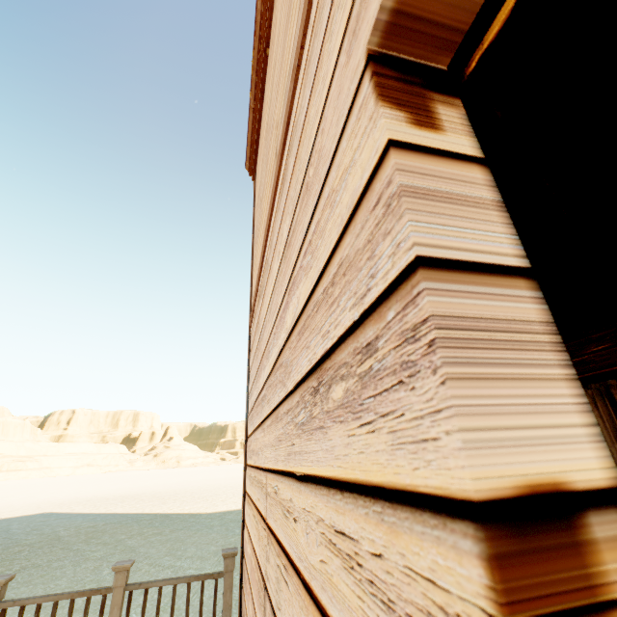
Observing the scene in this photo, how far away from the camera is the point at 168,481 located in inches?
1389

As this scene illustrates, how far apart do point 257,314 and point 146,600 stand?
2.89 metres

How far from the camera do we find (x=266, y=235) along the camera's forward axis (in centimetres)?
257

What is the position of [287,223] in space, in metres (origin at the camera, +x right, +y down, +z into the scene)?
(-0.11, -0.44, 1.60)

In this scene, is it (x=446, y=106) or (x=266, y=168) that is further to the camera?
(x=266, y=168)

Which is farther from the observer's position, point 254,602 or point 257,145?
point 257,145

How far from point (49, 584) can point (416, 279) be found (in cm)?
869

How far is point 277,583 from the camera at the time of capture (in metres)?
1.31

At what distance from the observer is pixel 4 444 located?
68.3m

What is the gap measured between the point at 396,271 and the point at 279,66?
2878 millimetres

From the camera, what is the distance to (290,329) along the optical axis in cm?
134

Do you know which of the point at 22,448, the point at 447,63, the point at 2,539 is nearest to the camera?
the point at 447,63

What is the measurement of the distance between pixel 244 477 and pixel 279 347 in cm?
263

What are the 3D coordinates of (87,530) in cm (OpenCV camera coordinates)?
(-732, 735, 1020)

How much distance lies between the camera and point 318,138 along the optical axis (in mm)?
1044

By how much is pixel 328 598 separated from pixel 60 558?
1013cm

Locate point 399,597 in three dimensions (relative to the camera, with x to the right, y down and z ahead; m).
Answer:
(0.13, 0.40, 0.42)

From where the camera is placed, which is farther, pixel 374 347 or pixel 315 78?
pixel 315 78

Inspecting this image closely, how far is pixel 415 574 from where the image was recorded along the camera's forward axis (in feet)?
1.28

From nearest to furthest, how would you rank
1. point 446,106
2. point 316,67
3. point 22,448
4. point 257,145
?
point 446,106 < point 316,67 < point 257,145 < point 22,448

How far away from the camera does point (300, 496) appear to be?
1.00 meters

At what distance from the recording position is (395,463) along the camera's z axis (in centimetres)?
45

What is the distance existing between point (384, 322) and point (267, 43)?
4.83m
